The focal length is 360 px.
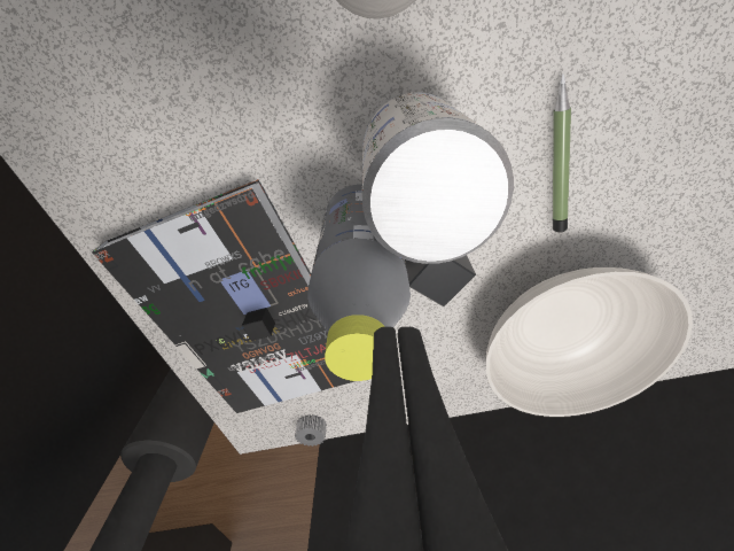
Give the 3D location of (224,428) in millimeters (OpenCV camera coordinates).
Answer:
(-176, 188, 447)

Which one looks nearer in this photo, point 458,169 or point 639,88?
point 458,169

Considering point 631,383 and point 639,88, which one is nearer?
point 639,88

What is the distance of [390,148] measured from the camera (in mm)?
163

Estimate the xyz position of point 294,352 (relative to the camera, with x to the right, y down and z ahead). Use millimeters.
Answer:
(-70, 75, 351)

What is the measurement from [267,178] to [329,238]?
0.098 metres

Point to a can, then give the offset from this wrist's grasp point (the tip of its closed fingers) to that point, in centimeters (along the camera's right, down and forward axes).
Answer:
(432, 180), offset (2.2, -6.2, 5.6)

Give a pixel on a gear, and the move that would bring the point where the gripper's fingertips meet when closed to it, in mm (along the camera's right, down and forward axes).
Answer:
[311, 429], offset (-73, 160, 306)

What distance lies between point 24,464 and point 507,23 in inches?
25.50

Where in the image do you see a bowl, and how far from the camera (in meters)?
[586, 341], 0.366 meters

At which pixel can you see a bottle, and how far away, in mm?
[354, 286], 181 mm

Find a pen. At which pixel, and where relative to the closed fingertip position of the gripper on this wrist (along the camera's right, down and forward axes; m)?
(561, 158), offset (0.132, -0.103, 0.149)

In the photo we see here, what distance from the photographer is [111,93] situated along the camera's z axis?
9.77 inches

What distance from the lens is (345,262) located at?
7.42 inches

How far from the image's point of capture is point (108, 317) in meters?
0.581

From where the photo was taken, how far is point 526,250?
1.035 feet

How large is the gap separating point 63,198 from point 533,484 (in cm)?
73.9

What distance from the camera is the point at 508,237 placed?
0.308 m

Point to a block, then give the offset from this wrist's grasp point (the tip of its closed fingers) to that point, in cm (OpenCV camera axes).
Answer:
(439, 278), offset (4.8, -1.6, 17.1)

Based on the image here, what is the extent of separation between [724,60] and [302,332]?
367mm

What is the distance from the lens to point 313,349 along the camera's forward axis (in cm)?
34.8

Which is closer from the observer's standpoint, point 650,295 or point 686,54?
point 686,54

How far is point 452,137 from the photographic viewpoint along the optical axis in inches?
6.28
